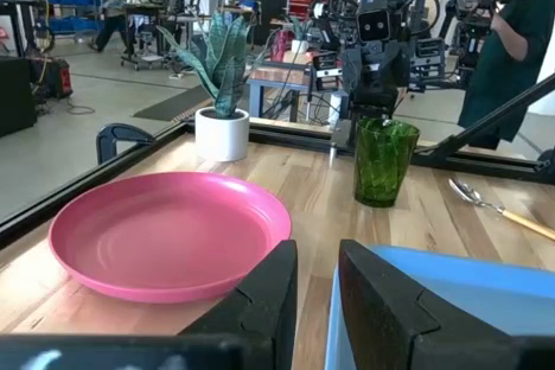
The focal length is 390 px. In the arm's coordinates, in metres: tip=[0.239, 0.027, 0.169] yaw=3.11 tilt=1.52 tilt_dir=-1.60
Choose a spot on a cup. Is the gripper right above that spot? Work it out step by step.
Cup: pixel (382, 163)
Going straight down, the gripper lands: below the image
Gap right in the image ≈ 0.126 m
Gap up in the image ≈ 0.410 m
Image right, in the arm's axes = (cos(yaw), sin(yaw)) = (cos(3.11), sin(3.11)) = (-1.000, 0.032)
Image up, in the arm's axes = (-sin(yaw), cos(yaw)) = (-0.032, -1.000)
Move = gap right * image right + gap up * image up = 0.126 * (-1.000, 0.032) + 0.410 * (-0.032, -1.000) = (-0.139, -0.406) m
New position = tip + move = (0.239, 0.027) + (-0.139, -0.406) = (0.100, -0.379) m
Length of the move = sqrt((-0.139)^2 + (-0.406)^2) = 0.429 m
Lined up (within 0.02 m)? 0.429 >= 0.02, so no
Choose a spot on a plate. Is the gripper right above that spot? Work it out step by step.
Plate: pixel (161, 231)
Going straight down, the gripper lands: below the image
Gap right in the image ≈ -0.147 m
Gap up in the image ≈ 0.301 m
Image right, in the arm's axes = (cos(yaw), sin(yaw)) = (cos(3.11), sin(3.11)) = (-1.000, 0.032)
Image up, in the arm's axes = (-sin(yaw), cos(yaw)) = (-0.032, -1.000)
Move = gap right * image right + gap up * image up = -0.147 * (-1.000, 0.032) + 0.301 * (-0.032, -1.000) = (0.137, -0.306) m
New position = tip + move = (0.239, 0.027) + (0.137, -0.306) = (0.376, -0.279) m
Length of the move = sqrt(0.137^2 + (-0.306)^2) = 0.335 m
Lined up (within 0.02 m)? 0.335 >= 0.02, so no
